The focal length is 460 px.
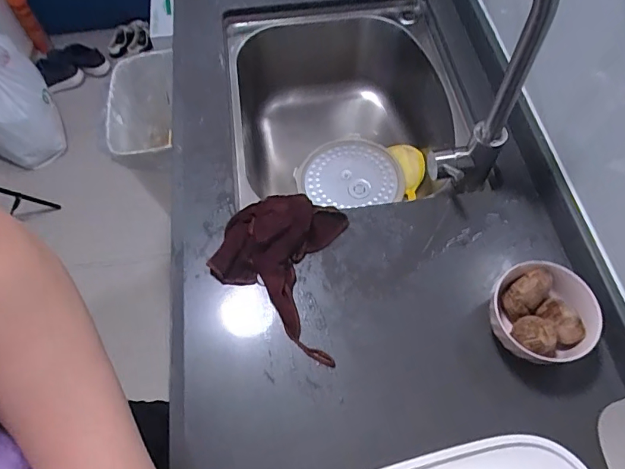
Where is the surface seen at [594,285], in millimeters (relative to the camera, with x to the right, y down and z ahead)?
(338, 62, 549)

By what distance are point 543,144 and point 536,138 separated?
0.013m

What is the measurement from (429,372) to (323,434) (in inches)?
5.78

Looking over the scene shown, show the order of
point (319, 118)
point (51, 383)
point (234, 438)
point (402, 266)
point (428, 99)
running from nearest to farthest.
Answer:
point (51, 383)
point (234, 438)
point (402, 266)
point (428, 99)
point (319, 118)

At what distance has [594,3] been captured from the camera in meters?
0.513

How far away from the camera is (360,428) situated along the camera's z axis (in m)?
0.536

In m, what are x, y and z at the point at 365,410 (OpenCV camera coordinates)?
(0.063, 0.207, 0.540)

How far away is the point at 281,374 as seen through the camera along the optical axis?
0.540 meters

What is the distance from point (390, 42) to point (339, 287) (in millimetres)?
549

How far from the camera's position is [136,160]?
0.911 meters

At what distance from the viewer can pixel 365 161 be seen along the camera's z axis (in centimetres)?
91.6

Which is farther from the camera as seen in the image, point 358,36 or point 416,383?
point 358,36

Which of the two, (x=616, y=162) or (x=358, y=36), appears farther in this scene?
(x=358, y=36)

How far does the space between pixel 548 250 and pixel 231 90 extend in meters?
0.516

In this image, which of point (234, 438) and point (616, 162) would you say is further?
point (616, 162)

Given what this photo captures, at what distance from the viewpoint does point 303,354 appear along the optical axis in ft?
1.790

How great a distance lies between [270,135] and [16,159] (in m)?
1.370

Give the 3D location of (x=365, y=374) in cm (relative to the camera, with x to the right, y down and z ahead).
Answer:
(6.3, 16.8, 54.9)

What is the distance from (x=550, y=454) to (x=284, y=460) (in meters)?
0.295

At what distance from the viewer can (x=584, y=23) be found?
532 mm

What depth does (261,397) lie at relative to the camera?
534 millimetres

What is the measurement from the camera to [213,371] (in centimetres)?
54.8

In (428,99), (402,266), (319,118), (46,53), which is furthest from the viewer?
(46,53)
